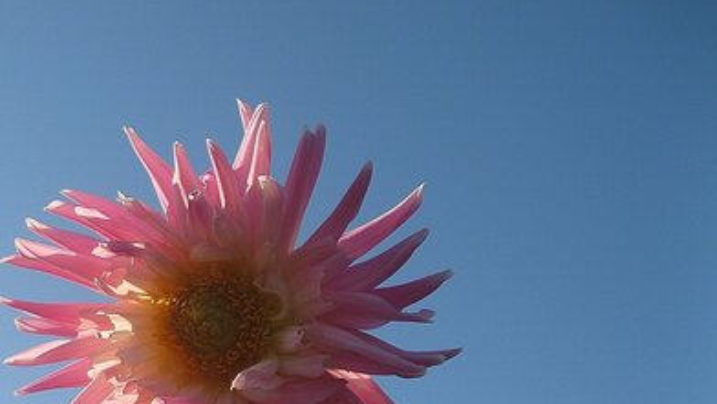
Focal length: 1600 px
Q: Checking: how far is the pink flower at edge at (225,333) from my camera right now?
A: About 485 millimetres
Q: Checking: how far is the yellow flower center at (216,324) from my camera right now?
A: About 486 millimetres
Q: Checking: how far is the point at (331,364) from my camera right now?
A: About 443 millimetres
Q: Checking: how far is the point at (227,227) from my camera right now?
A: About 452 millimetres
Q: Checking: how far is the point at (326,282) from my camera right now?
A: About 443 millimetres
Q: Checking: how far is the point at (246,185) from my camera right now?
A: About 453 millimetres
Q: I'd like to know the distance between the point at (326,282) and the yellow flower center at (216,324).
A: About 53 millimetres
Q: What's the 3D distance the point at (331,364) to the pink flower at edge at (225,333)?
A: About 52 millimetres
